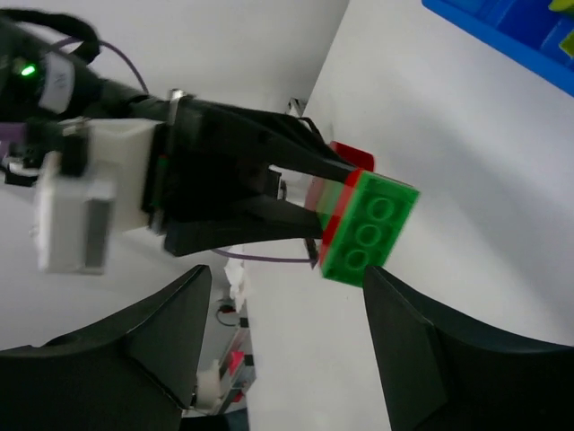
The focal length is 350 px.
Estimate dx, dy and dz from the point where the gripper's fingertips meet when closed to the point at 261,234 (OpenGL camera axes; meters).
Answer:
(-0.017, 0.012, -0.067)

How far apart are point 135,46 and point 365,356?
75.0 centimetres

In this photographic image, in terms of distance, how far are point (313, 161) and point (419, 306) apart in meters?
0.125

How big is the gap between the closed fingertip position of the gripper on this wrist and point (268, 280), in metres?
0.738

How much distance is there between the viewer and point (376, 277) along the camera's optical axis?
0.127 metres

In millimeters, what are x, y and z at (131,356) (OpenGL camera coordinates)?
(-34, -28, -73)

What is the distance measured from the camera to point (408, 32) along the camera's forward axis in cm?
49.0

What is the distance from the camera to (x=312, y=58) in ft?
2.707

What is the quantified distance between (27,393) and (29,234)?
1.276 m

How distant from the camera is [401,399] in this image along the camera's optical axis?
10.0cm

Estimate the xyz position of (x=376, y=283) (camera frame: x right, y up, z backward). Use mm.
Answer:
(30, -23, -126)

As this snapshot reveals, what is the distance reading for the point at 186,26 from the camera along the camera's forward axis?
28.70 inches

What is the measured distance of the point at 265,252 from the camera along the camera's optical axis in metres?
0.915

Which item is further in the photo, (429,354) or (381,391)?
(381,391)

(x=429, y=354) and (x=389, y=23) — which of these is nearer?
(x=429, y=354)

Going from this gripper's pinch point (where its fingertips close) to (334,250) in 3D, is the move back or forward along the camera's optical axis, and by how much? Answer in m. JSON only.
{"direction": "forward", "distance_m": 0.045}

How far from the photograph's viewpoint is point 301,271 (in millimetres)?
705

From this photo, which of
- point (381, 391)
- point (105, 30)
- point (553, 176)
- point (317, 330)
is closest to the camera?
point (553, 176)

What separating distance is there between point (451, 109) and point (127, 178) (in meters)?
0.364

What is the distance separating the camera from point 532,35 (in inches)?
11.68

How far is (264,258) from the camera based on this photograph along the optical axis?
0.896 meters

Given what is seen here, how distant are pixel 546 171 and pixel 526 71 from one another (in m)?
0.101

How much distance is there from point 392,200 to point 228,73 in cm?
74.1

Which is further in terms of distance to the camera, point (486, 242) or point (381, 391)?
point (381, 391)

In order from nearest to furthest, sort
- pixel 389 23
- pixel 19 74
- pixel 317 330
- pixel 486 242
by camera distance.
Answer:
1. pixel 19 74
2. pixel 486 242
3. pixel 389 23
4. pixel 317 330

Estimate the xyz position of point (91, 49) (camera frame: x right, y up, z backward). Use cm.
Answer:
(-15.9, 13.4, -27.5)

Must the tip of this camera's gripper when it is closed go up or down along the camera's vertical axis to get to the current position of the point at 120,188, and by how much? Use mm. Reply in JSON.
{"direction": "up", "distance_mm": 37}
